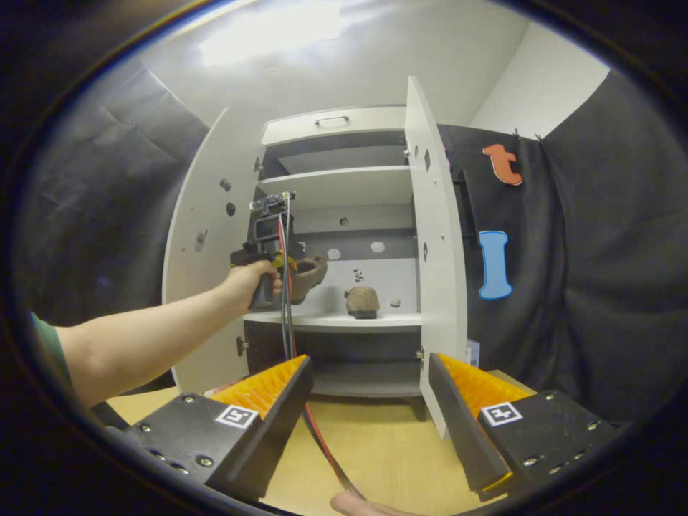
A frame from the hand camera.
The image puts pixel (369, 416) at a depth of 47.0 cm.
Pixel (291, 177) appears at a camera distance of 65.3 cm.
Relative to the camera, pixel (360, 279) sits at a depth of 80.2 cm.
